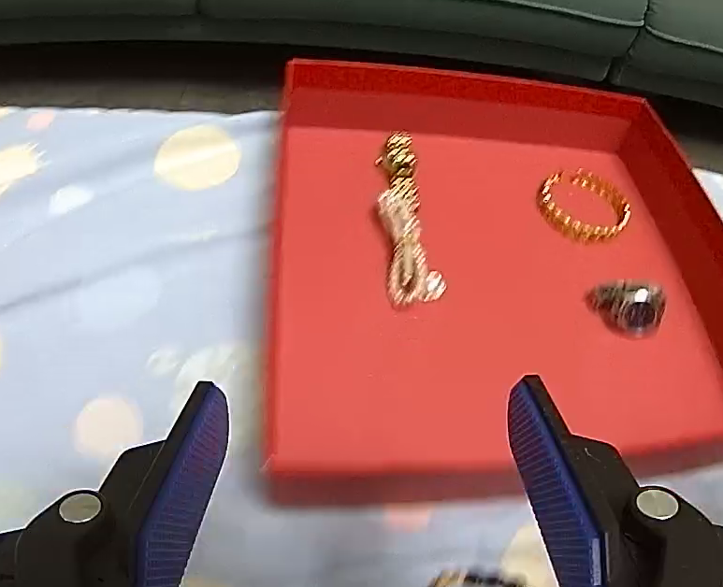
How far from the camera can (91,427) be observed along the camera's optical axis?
220 mm

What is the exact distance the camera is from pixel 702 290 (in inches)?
11.40

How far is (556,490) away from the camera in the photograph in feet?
0.29

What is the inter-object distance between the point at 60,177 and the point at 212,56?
2.955ft

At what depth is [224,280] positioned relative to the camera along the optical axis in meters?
0.27

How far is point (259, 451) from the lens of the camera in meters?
0.22

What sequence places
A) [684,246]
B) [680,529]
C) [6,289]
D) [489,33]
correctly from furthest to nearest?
[489,33] > [684,246] > [6,289] > [680,529]

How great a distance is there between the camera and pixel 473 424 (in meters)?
0.24

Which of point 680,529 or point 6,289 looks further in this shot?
point 6,289

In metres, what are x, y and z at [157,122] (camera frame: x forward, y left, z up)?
(0.338, 0.129, 0.106)

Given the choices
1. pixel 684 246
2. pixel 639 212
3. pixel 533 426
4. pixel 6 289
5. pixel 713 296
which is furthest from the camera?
pixel 639 212

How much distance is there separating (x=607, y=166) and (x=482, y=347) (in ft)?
0.61

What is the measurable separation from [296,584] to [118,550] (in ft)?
0.46

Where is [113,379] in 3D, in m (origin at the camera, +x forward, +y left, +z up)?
(0.235, 0.108, -0.039)

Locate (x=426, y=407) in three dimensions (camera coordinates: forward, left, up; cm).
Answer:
(24.5, -2.8, -4.9)

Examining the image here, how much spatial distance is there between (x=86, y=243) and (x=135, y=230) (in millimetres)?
27

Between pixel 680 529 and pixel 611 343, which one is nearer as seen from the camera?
pixel 680 529

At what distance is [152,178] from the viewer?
1.012 feet

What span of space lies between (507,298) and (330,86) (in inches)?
6.30

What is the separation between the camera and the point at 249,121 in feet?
1.13

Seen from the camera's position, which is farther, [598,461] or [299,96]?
[299,96]

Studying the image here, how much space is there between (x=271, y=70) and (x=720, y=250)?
977 mm

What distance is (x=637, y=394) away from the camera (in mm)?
258
